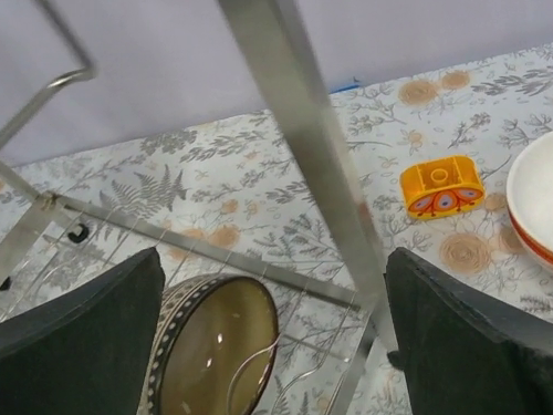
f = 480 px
> How far off is point [344, 66] from point [137, 196], in mm? Leave out the unit.
279
> Give me the depth of point [344, 66]. Report lengths in mm. Leave out the unit.
536
> Can you see whether point [137, 196] or point [16, 386] is farther from the camera?
point [137, 196]
> Tell me if point [166, 145] is nearer to the camera than 300 millimetres. Answer yes or no.
No
> How far away does point [111, 237] sit from the point where this was shot, in mm? Leave out the unit.
529
> Let me check the distance from point [137, 95] to point [34, 179]. Report lengths in mm. Leave out the unit.
199
